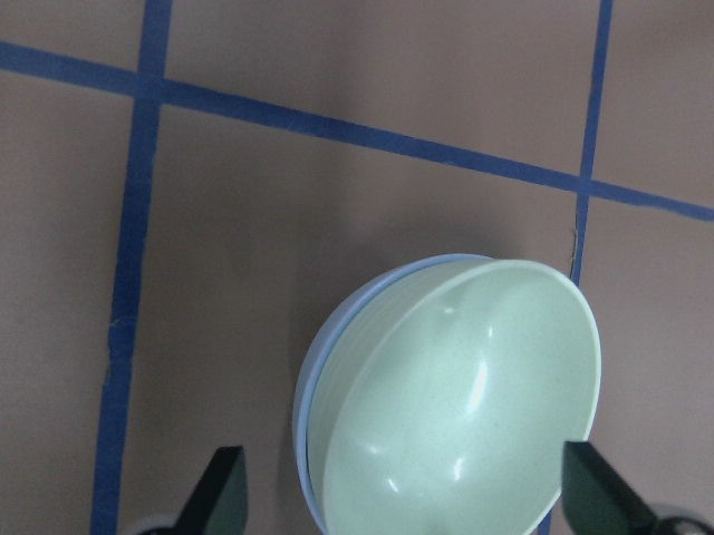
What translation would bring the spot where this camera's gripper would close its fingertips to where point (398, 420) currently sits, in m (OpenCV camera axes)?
(0.007, 0.020, 0.104)

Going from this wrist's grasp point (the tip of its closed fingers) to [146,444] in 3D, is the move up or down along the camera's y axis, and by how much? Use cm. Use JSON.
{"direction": "down", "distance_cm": 2.0}

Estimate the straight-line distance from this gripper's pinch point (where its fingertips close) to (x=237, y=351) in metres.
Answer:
0.107

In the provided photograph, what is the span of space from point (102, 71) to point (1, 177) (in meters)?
0.058

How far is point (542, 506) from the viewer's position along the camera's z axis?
9.76 inches

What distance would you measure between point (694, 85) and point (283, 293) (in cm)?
30.4

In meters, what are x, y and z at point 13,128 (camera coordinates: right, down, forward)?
(-0.137, -0.056, 0.204)

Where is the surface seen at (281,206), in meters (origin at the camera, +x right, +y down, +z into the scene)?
(-0.037, -0.029, 0.242)

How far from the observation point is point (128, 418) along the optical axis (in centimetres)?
22.7

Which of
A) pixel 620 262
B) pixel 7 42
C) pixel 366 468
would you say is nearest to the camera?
pixel 7 42

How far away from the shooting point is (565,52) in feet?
0.950

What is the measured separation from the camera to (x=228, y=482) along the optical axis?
0.126 meters

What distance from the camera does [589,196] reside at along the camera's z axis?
12.96 inches

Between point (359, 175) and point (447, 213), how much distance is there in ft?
0.173

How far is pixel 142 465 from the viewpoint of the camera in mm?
229

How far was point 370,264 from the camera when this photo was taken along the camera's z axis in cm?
25.9

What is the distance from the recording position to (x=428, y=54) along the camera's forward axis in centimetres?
26.4

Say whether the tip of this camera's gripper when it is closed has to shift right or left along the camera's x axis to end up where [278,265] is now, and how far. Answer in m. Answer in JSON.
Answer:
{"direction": "left", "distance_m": 0.051}

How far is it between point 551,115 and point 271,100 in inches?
6.21

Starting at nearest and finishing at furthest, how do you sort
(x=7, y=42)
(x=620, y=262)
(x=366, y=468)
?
(x=7, y=42) < (x=366, y=468) < (x=620, y=262)

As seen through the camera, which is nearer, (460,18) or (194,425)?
(194,425)

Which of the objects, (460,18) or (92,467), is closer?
(92,467)

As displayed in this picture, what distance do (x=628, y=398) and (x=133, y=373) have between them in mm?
314

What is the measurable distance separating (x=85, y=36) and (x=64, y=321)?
0.116 m

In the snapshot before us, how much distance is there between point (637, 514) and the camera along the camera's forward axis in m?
0.109

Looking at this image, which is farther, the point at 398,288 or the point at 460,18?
the point at 460,18

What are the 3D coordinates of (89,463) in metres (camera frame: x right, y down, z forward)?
(-0.114, 0.082, 0.218)
